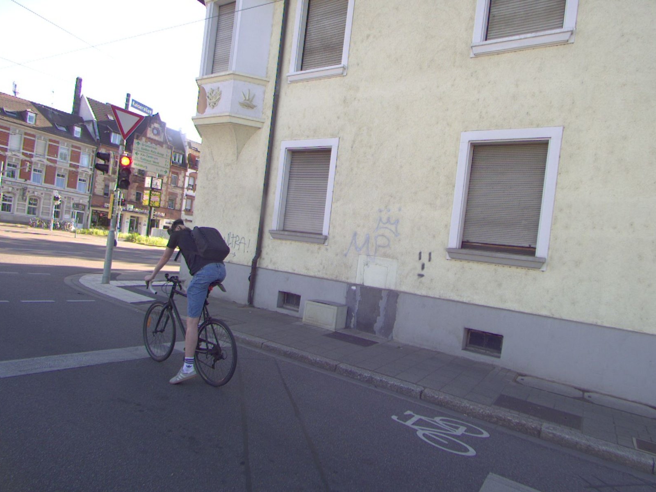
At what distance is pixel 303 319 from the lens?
7827mm

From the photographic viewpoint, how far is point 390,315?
7161 mm

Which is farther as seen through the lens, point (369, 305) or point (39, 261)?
point (39, 261)

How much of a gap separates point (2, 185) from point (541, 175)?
59135 millimetres

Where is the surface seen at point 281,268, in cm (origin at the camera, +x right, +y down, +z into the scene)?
(-99, 48, 881)

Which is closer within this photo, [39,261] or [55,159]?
[39,261]

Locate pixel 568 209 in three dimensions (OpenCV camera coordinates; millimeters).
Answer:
(3531, -522, 5756)

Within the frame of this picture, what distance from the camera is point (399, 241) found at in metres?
7.29

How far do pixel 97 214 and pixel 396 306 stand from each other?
62350 millimetres

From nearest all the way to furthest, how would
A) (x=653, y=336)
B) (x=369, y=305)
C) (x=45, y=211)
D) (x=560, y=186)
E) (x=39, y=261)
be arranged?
(x=653, y=336) < (x=560, y=186) < (x=369, y=305) < (x=39, y=261) < (x=45, y=211)

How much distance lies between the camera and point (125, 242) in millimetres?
33448

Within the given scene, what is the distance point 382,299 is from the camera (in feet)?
23.9

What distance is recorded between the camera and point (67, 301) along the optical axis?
7866 millimetres

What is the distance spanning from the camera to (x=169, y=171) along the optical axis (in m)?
11.3

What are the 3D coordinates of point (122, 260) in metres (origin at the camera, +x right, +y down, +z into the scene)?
(-8.80, 0.63, 17.99)

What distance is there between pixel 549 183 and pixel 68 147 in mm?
61463

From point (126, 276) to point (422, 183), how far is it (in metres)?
9.35

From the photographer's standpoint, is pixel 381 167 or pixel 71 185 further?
pixel 71 185

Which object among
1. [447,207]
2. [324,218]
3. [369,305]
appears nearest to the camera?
[447,207]

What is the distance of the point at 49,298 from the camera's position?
797 centimetres

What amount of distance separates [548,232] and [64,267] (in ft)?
44.7

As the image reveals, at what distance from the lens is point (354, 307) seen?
7640 mm

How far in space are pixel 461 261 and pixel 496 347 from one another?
3102 mm
